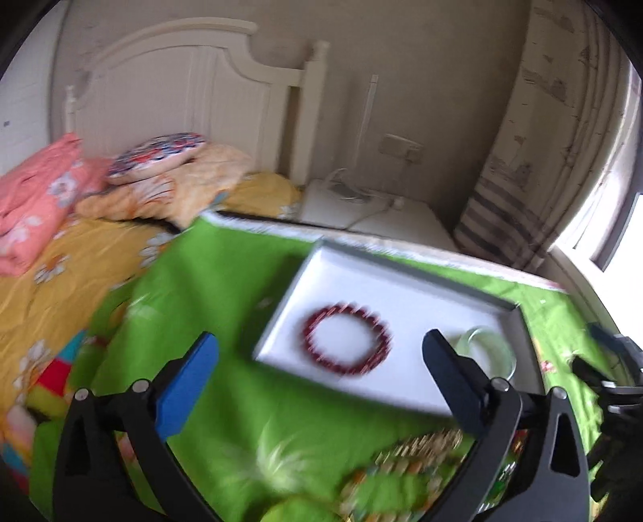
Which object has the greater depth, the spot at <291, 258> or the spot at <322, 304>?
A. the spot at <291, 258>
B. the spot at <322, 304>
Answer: A
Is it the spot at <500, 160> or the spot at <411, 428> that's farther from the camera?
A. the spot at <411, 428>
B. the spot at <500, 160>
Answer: B
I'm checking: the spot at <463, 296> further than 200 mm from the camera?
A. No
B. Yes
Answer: B
